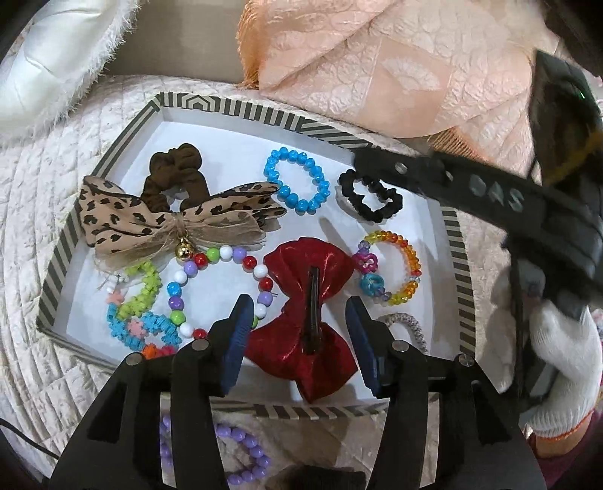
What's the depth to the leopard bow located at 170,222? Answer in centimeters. 13.1 centimeters.
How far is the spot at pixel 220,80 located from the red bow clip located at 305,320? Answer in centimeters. 35.3 centimeters.
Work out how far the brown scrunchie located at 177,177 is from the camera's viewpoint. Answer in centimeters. 14.5 centimeters.
